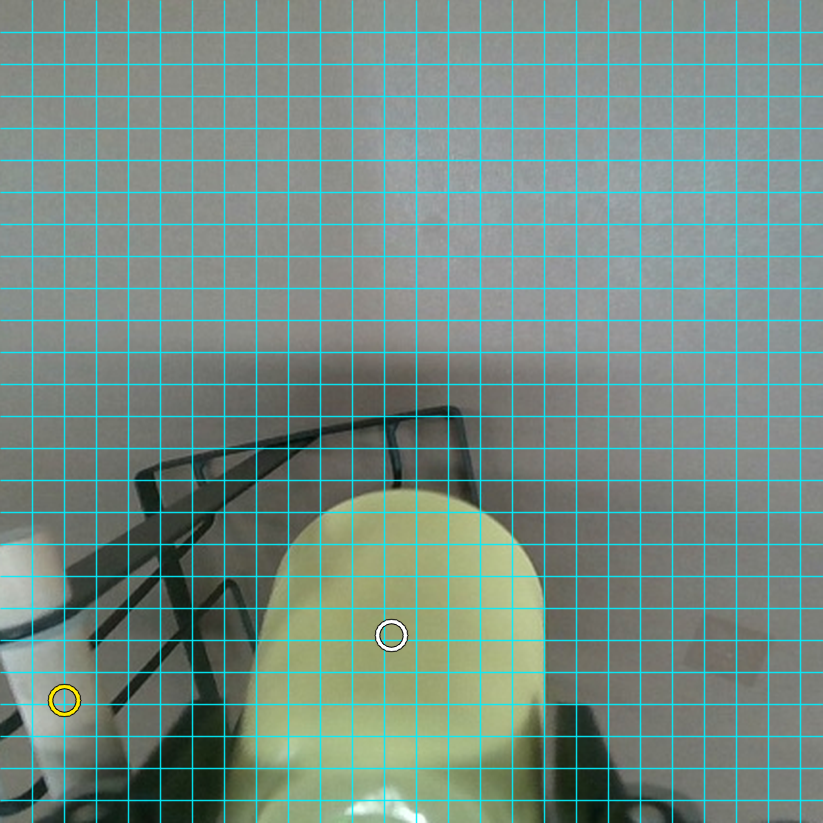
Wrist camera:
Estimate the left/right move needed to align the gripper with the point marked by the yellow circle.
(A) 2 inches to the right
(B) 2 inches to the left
(B)
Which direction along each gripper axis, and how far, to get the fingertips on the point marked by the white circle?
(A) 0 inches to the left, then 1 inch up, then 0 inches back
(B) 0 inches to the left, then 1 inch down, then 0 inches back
(A)
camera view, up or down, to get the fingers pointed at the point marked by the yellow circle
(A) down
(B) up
(B)
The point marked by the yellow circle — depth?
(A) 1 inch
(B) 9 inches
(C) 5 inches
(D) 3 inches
(C)
